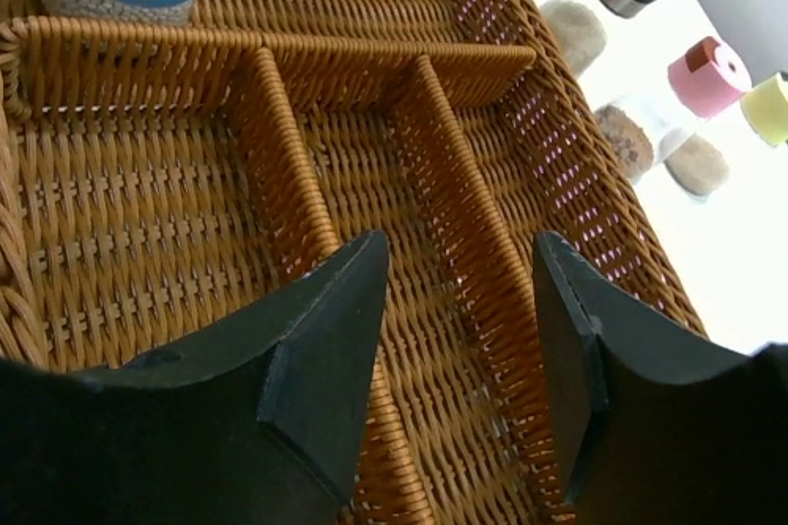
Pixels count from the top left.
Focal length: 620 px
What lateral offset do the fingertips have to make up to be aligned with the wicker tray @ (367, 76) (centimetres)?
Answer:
left by 5.0 cm
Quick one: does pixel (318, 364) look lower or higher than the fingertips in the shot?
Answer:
lower
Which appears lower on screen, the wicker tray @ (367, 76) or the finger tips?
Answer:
the finger tips
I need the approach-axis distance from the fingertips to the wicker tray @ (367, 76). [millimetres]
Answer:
154 mm
